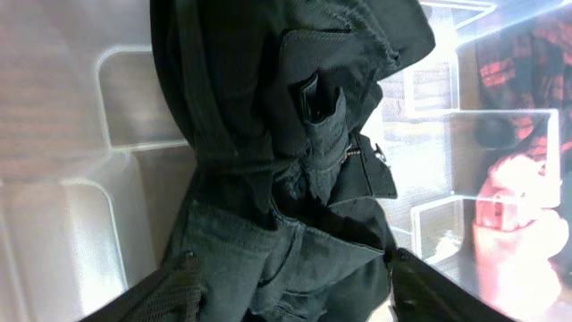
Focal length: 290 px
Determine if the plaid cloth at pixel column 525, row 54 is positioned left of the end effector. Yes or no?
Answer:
no
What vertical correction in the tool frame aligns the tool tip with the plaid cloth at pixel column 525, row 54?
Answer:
Move the gripper 3.6 cm up.
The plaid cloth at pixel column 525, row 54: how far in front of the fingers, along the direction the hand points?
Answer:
Still 30.1 cm.
